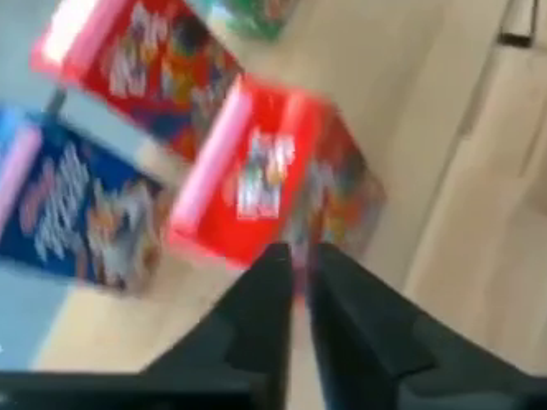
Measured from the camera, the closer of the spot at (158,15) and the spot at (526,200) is the spot at (158,15).
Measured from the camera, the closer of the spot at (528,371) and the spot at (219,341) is the spot at (219,341).
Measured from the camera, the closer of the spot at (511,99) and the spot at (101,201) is the spot at (101,201).
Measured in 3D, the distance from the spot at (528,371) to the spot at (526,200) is 12 centimeters.
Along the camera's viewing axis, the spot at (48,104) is 197 centimeters out.
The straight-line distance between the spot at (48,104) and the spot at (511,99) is 188 centimeters.
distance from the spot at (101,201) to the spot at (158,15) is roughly 10 centimeters
